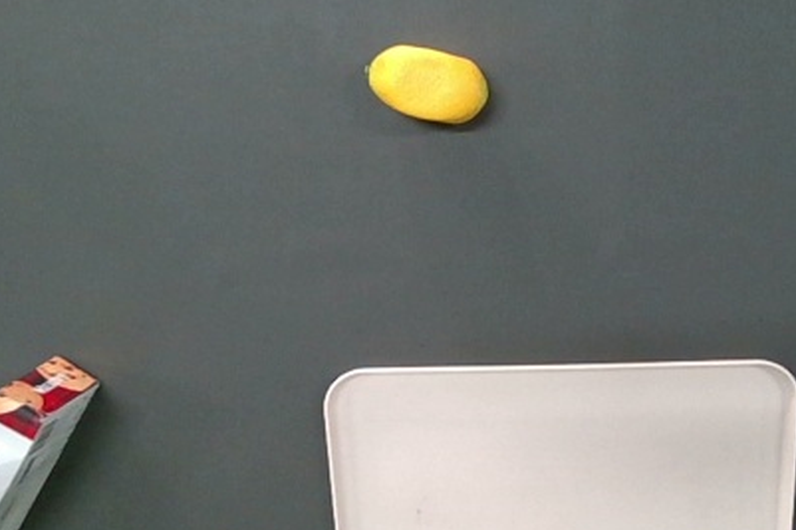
**Compare the depth of the fruit at 431,86 and the tray at 556,503. Which is farther?**
the tray

**Check whether the width of the fruit at 431,86 is under 85 millimetres. (yes/no)**
yes

**How long is the fruit at 431,86 from one end to the other (millimeters)?**
about 89 millimetres

